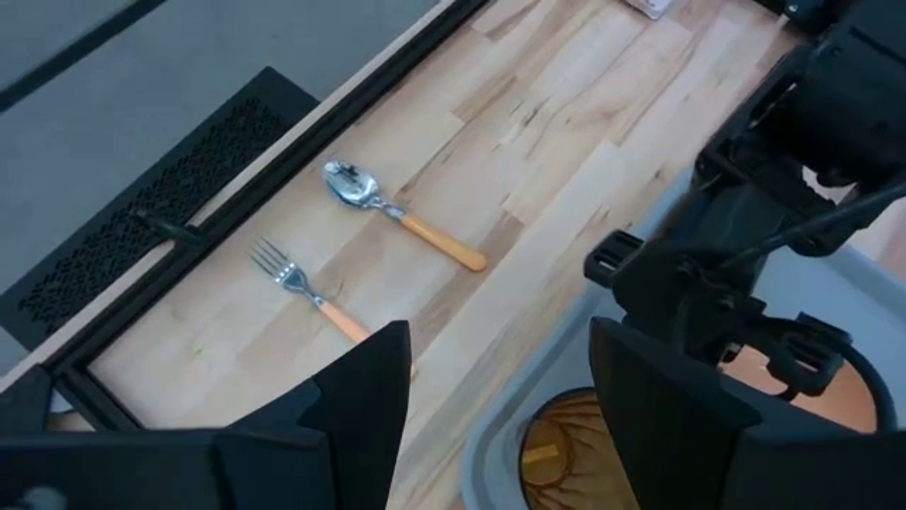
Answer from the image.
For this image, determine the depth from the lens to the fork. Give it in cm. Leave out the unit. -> 46
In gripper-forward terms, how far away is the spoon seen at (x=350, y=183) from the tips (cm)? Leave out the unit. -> 38
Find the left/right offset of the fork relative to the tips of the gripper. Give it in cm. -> left by 20
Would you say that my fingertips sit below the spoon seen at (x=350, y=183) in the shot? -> yes
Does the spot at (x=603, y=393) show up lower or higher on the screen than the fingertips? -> lower
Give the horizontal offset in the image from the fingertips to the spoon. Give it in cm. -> left by 12
